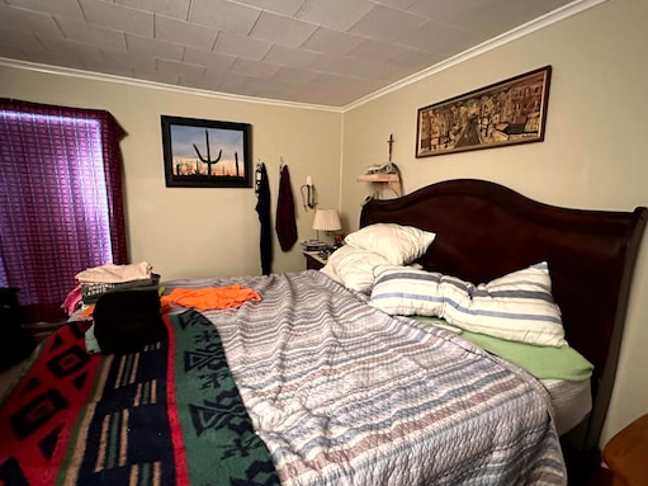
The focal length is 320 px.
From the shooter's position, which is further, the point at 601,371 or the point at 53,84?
the point at 53,84

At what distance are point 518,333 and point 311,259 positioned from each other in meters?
2.26

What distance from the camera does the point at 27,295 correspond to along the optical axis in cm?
280

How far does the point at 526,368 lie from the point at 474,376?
0.26 metres

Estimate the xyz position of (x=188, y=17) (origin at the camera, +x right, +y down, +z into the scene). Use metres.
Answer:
(-0.74, -1.24, 1.87)

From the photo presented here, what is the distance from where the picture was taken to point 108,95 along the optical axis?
2907mm

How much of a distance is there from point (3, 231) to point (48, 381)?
229 cm

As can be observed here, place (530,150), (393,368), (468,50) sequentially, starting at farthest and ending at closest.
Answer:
(468,50), (530,150), (393,368)

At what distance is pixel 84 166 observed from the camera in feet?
9.40

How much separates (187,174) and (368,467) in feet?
10.1

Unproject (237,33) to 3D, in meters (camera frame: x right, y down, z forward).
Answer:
(-0.51, -1.27, 2.04)

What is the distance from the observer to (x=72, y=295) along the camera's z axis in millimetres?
2124

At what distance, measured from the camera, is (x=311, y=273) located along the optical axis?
2714 mm

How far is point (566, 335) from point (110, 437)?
188 cm

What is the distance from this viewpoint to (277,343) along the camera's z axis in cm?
141

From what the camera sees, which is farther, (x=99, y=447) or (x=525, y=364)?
(x=525, y=364)

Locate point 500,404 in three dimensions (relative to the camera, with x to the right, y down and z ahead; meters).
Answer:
(0.59, 0.54, 1.02)

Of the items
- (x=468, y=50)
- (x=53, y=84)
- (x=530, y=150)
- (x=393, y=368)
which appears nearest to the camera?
(x=393, y=368)

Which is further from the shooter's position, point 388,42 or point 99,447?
point 388,42

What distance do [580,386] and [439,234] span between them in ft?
3.90

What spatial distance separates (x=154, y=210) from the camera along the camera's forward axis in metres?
3.17

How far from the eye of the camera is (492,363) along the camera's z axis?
1.23m

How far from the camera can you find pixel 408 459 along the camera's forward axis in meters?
0.84
